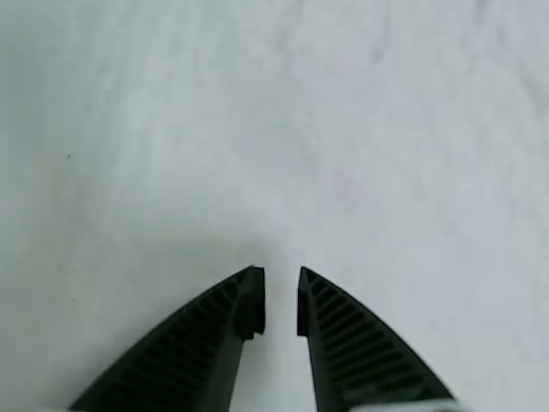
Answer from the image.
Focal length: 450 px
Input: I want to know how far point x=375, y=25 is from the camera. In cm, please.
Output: 14.4 centimeters
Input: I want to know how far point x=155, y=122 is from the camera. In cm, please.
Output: 14.2 centimeters
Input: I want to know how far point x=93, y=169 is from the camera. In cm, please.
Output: 14.0 centimeters
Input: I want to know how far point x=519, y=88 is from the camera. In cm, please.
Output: 14.0 centimeters
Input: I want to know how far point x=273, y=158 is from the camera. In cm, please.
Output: 13.8 centimeters
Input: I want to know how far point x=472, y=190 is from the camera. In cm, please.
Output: 13.5 centimeters
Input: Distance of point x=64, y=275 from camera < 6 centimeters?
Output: no
